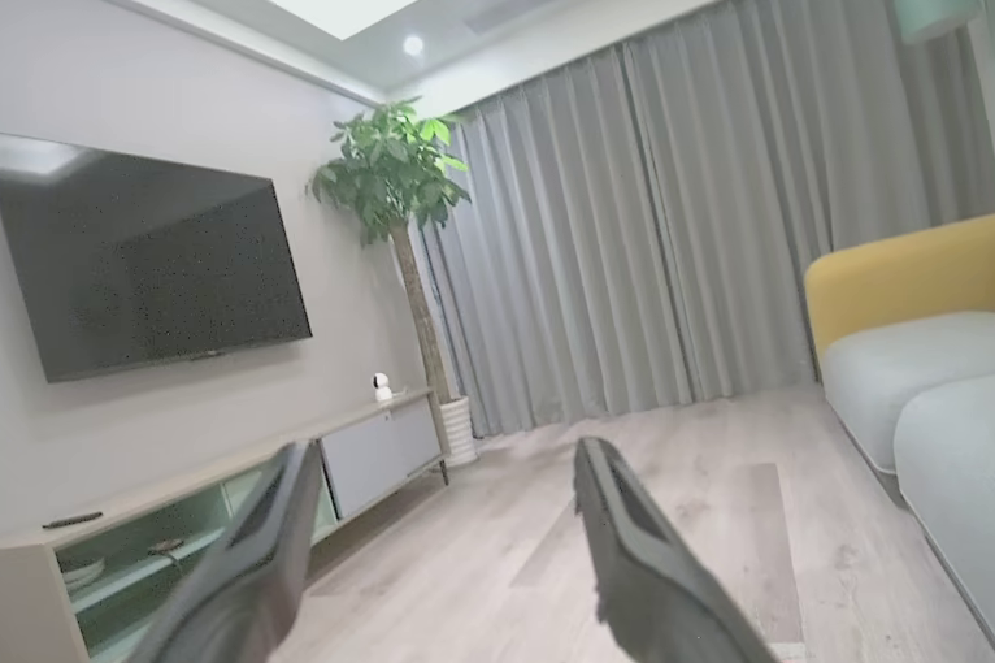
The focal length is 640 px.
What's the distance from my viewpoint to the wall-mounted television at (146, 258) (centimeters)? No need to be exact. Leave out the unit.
213
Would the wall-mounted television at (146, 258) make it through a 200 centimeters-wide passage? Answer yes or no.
Yes
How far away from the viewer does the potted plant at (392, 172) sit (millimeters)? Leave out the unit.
3183
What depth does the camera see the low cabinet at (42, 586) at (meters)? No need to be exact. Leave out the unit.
1.47
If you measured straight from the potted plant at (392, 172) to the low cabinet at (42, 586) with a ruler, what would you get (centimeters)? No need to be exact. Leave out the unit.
245
